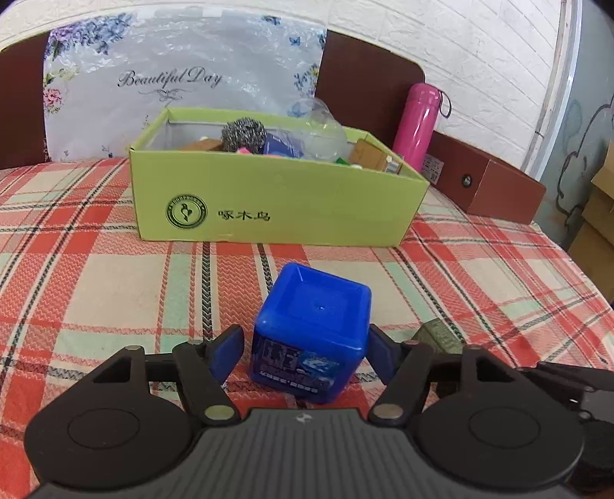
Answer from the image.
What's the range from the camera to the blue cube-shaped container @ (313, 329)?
12.2 centimetres.
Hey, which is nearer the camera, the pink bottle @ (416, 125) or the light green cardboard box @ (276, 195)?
The light green cardboard box.
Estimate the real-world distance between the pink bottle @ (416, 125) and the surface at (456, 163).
10.8 centimetres.
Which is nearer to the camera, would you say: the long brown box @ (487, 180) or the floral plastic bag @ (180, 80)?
The floral plastic bag.
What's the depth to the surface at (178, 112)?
29.5 centimetres.
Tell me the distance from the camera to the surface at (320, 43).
36.6 centimetres.
